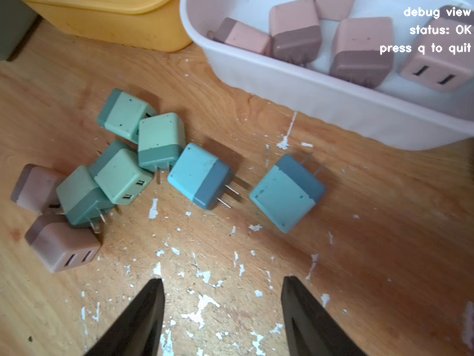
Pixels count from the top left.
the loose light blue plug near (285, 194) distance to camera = 153 mm
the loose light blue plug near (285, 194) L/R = right
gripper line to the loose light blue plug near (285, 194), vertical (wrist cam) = 6 mm up
